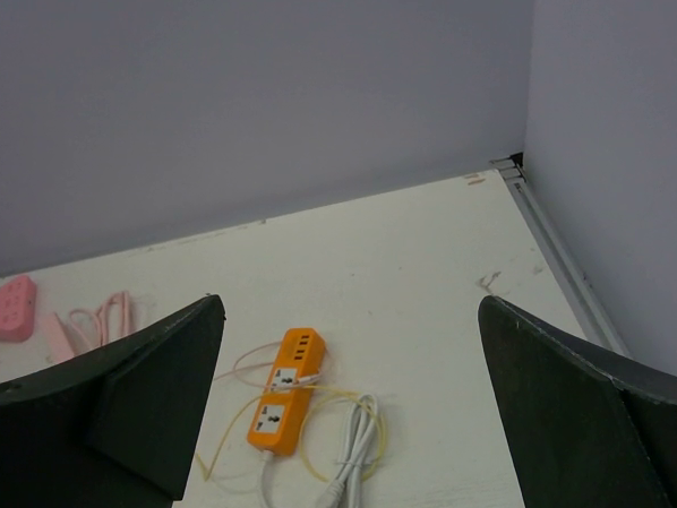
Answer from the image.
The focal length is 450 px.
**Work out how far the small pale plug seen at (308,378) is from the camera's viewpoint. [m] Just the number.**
0.559

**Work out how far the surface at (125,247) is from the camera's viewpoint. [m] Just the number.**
0.922

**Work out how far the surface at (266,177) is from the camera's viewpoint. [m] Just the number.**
0.831

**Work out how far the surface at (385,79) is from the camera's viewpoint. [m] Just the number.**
0.714

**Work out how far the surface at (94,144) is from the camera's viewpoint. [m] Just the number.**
0.770

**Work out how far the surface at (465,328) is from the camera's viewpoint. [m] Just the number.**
0.589

